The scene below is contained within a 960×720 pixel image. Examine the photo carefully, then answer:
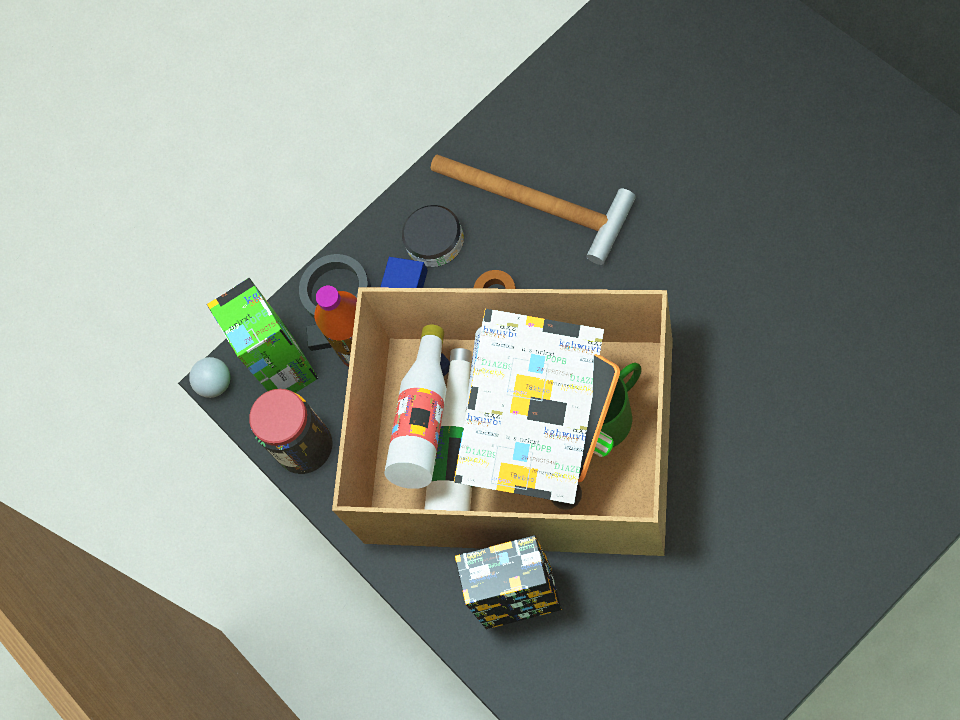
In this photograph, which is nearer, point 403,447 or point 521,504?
point 403,447

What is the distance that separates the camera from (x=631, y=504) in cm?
194.8

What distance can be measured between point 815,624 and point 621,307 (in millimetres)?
467

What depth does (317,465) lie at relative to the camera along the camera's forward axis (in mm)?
2024

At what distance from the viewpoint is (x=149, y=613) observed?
2309mm

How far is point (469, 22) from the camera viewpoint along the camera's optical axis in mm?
3283

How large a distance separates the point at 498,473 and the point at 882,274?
0.604 metres

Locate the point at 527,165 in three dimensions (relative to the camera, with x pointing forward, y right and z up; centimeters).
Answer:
(215.6, 6.9, 28.2)

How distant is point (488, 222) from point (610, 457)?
1.304 ft

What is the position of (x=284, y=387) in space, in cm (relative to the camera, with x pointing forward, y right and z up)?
(205.3, -27.0, -3.8)

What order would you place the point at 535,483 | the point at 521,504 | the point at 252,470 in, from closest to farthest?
the point at 535,483
the point at 521,504
the point at 252,470

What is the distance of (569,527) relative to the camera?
1819mm

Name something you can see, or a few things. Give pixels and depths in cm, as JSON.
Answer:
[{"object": "block", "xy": [316, 338], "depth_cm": 209.1}, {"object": "can", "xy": [433, 235], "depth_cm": 210.0}]

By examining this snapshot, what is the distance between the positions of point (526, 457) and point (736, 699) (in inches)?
15.62

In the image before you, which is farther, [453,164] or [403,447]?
[453,164]

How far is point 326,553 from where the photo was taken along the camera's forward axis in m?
2.897

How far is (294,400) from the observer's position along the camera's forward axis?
193.3cm

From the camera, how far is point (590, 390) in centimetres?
185.2
